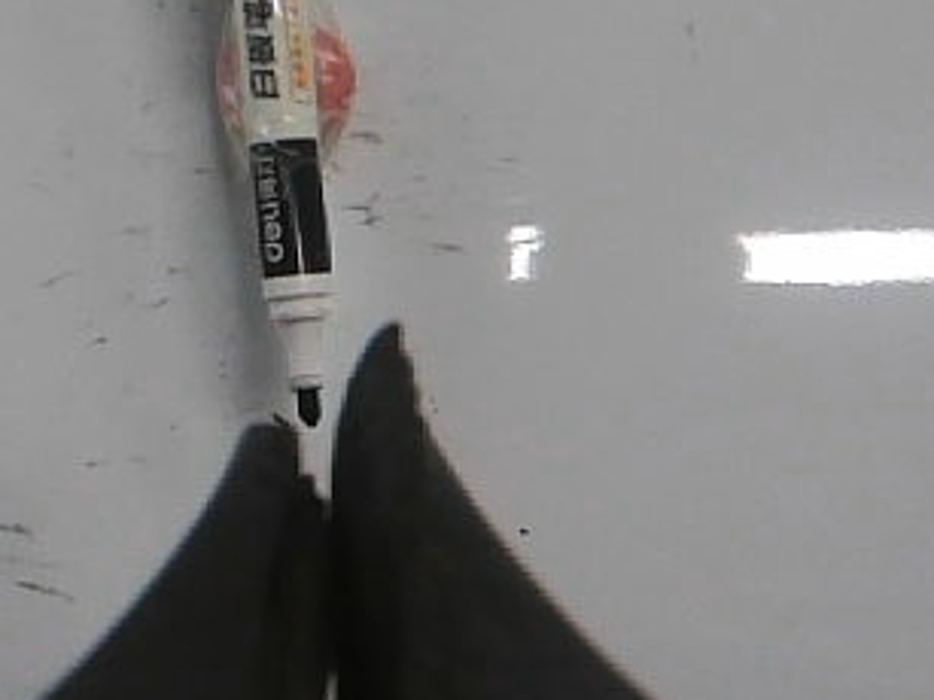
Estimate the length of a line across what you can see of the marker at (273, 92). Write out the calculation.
Actual size ≈ 1.7 cm
Opposite edges: (234, 96), (316, 89)
Size in pixels = √((316 - 234)² + (96 - 89)²) = 82 px
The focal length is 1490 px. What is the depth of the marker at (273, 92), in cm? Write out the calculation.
Depth = focal length · actual size / size in pixels = 1490 · 1.7 / 82 = 30.9 cm
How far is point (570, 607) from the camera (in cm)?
32.6
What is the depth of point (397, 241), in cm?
33.8
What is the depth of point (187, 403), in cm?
33.7
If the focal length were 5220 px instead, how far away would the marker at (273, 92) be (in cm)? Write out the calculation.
Depth = focal length · actual size / size in pixels = 5220 · 1.7 / 82 = 108.2 cm
